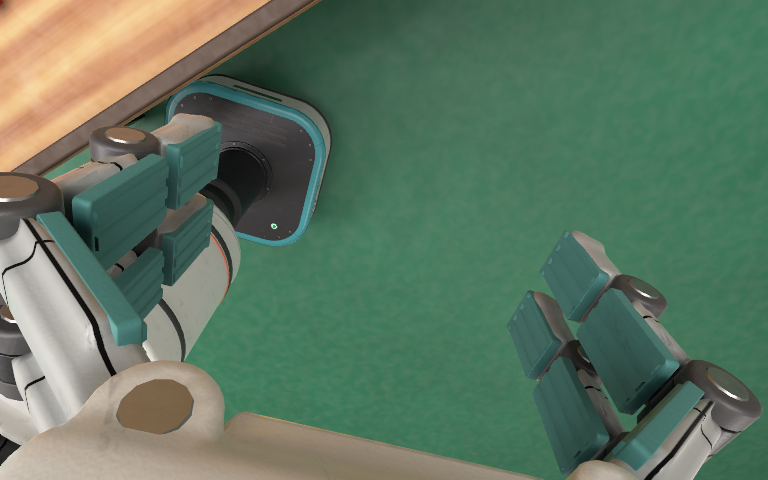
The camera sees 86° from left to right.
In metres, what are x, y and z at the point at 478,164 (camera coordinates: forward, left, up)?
(1.403, -0.323, 0.258)

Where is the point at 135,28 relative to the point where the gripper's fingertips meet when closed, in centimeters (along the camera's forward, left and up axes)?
(39.4, 32.8, 27.8)

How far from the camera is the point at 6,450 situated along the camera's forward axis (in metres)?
0.43

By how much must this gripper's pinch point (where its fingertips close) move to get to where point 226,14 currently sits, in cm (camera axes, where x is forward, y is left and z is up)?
(38.2, 20.3, 29.0)

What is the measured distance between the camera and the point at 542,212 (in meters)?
1.48

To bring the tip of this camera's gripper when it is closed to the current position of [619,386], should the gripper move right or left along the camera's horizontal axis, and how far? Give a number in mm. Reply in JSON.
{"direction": "right", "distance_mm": 59}

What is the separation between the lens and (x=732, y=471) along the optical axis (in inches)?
86.26

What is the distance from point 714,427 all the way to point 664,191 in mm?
1635

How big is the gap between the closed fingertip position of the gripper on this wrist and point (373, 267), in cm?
148.3

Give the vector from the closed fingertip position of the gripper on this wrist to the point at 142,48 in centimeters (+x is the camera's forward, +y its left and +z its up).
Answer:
(40.6, 32.5, 25.7)

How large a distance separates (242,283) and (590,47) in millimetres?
1486

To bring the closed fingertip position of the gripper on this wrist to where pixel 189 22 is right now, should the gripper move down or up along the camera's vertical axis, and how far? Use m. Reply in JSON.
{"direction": "up", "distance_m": 0.283}

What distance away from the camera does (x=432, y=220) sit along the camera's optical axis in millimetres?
1515

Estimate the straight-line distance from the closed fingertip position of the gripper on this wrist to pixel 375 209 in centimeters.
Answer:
135.7

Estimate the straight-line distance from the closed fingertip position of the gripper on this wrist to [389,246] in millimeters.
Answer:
1429

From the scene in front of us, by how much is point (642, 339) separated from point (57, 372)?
0.12m

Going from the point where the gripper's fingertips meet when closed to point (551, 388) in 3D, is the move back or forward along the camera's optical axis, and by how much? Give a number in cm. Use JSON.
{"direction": "back", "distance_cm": 2.1}

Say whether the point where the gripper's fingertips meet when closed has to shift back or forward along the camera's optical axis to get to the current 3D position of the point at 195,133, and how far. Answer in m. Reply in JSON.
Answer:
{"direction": "back", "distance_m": 0.032}

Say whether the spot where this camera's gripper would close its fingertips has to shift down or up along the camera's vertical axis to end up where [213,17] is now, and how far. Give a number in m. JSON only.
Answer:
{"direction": "up", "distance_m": 0.287}

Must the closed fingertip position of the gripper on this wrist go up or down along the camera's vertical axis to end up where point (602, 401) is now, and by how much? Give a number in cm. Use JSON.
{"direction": "down", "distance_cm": 4.7}
